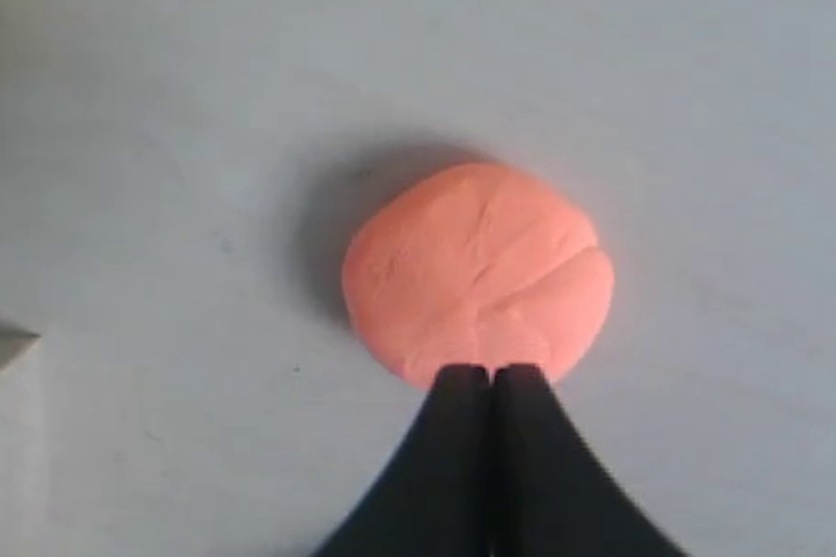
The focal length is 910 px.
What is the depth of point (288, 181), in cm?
18.2
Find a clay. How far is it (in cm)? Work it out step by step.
Pixel: (482, 270)
Edge pixels: (344, 281), (611, 266)
Apparent size = sqrt((611 - 344)^2 + (281 - 266)^2) = 267 px
Real size: about 5.1 cm
Distance = focal length * real size / apparent size = 910 * 5.1 / 267 = 17.4 cm
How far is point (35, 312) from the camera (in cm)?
19.0
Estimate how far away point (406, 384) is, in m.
0.190
